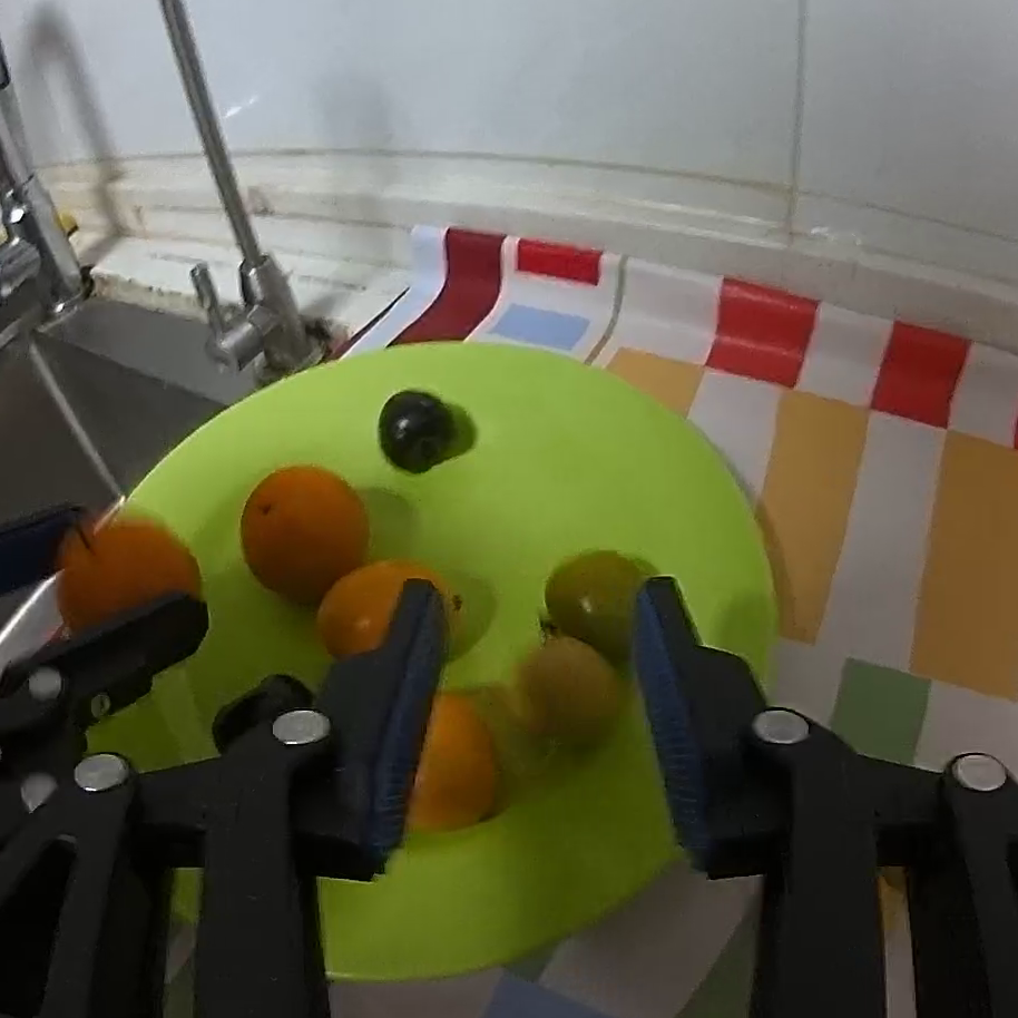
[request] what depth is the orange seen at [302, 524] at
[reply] 18.5 centimetres from the camera.
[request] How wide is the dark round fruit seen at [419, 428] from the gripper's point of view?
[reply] Maybe 2.7 centimetres.
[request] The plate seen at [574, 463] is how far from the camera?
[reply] 22.5 centimetres or so.
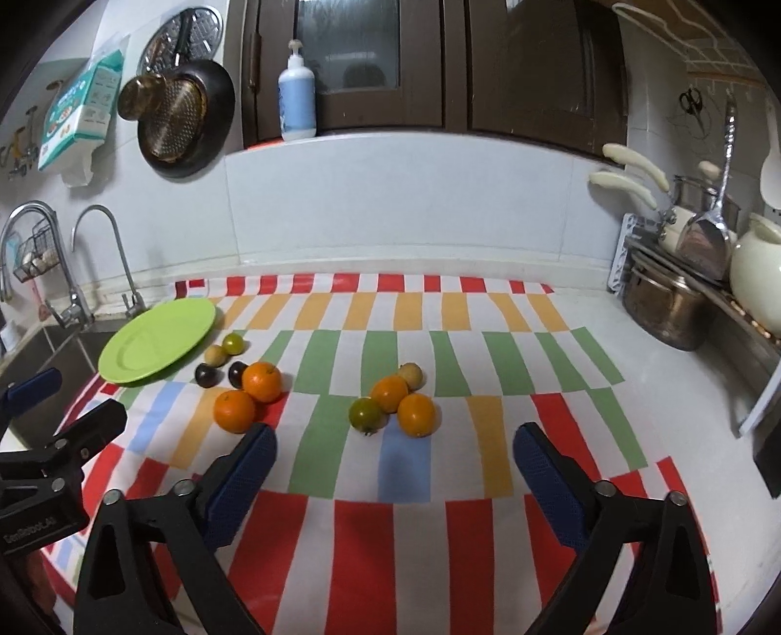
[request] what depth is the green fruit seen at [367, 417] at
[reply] 23.7 centimetres from the camera.
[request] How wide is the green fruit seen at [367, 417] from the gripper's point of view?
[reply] Maybe 2.8 centimetres.
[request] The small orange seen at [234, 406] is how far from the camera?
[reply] 23.1 centimetres or so.
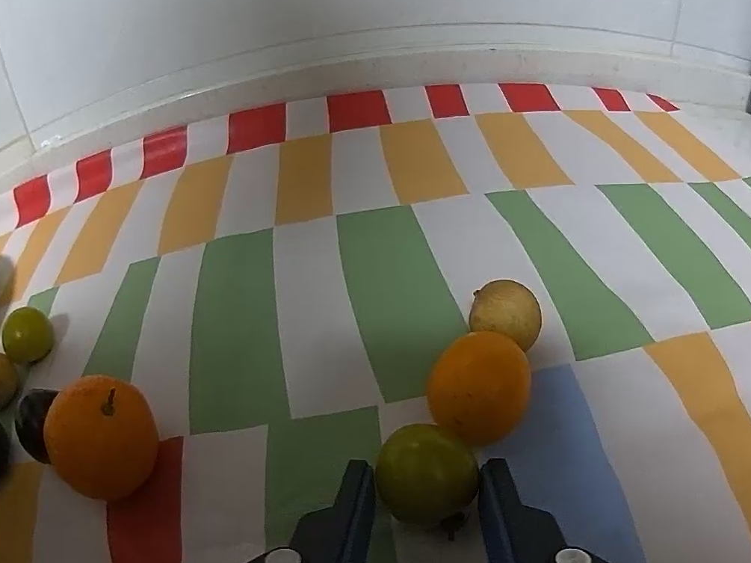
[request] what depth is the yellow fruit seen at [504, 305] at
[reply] 15.0 centimetres from the camera.
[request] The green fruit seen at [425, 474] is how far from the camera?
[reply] 11.0 centimetres or so.
